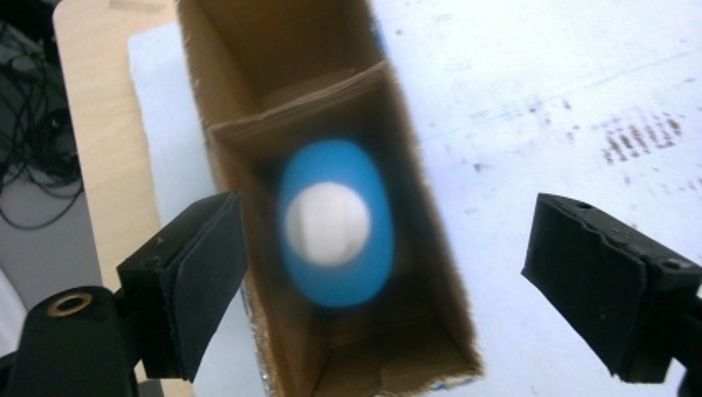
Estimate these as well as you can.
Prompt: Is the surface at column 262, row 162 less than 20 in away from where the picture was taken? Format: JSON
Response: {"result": true}

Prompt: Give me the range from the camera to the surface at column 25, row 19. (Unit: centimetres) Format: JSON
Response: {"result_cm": 95.5}

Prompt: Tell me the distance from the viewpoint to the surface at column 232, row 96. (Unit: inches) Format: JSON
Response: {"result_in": 9.6}

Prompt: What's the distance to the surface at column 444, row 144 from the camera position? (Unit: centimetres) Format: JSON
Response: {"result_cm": 33.6}

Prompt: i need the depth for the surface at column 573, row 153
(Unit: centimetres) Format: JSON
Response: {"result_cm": 32.5}

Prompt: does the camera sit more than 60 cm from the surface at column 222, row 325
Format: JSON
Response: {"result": false}

